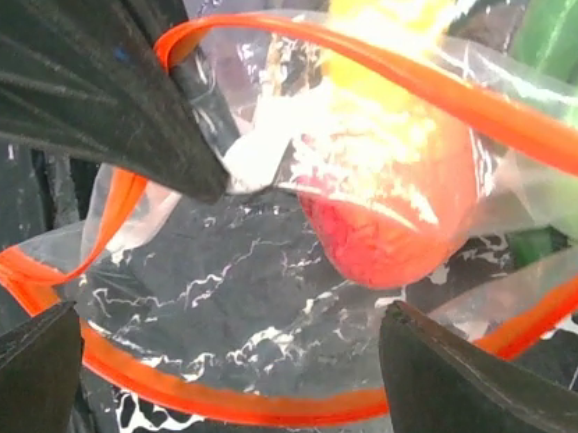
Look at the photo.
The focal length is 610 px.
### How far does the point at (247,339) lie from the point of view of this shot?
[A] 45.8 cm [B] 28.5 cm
[B]

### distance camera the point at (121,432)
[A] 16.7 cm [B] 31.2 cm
[B]

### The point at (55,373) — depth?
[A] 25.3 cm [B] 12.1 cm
[B]

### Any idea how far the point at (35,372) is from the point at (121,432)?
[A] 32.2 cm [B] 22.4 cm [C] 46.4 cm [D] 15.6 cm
[B]

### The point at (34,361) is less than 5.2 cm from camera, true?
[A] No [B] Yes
[A]

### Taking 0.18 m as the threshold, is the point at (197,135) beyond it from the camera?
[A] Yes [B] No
[B]

